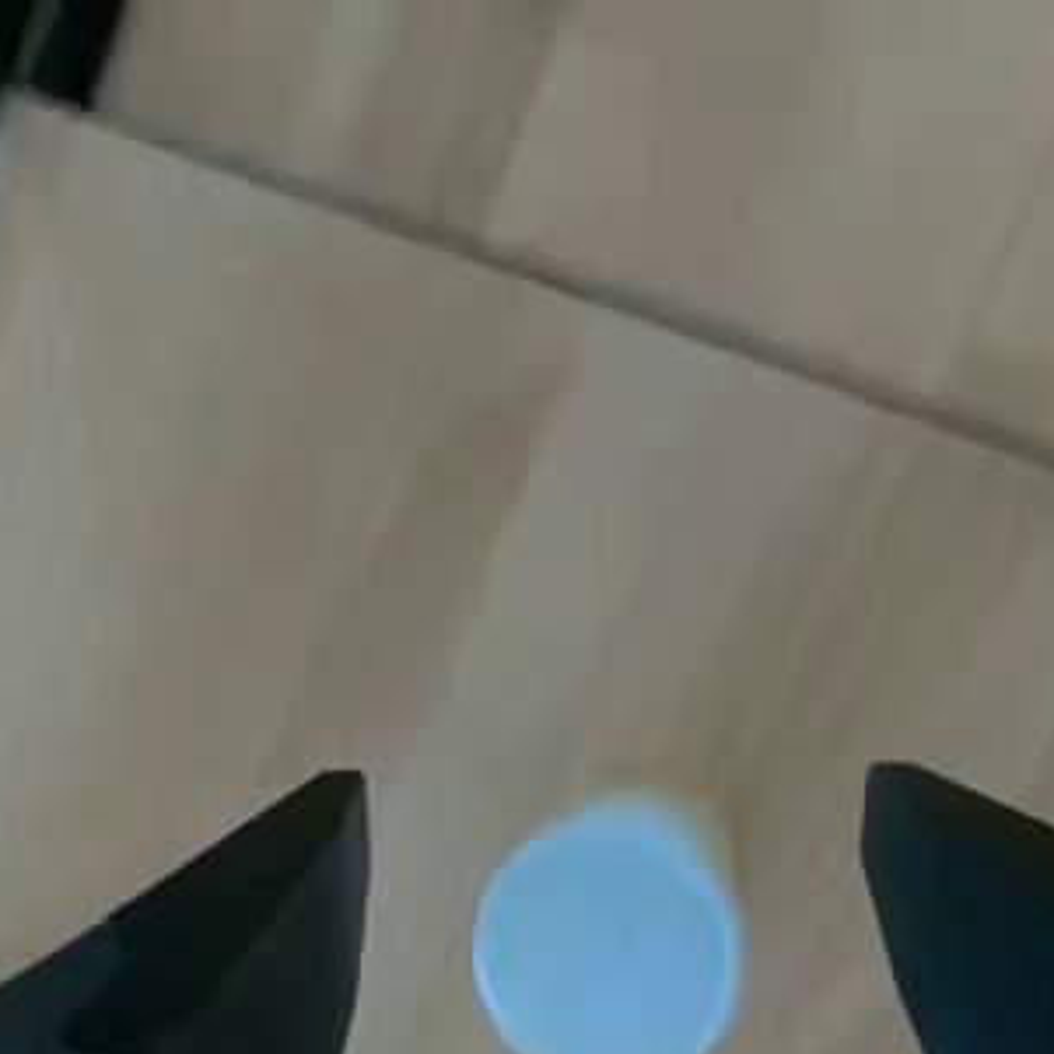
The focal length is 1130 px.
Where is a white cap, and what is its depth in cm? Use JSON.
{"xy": [611, 912], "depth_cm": 10.9}
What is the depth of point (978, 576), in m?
0.16
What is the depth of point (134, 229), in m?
0.19
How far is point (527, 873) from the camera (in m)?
0.11
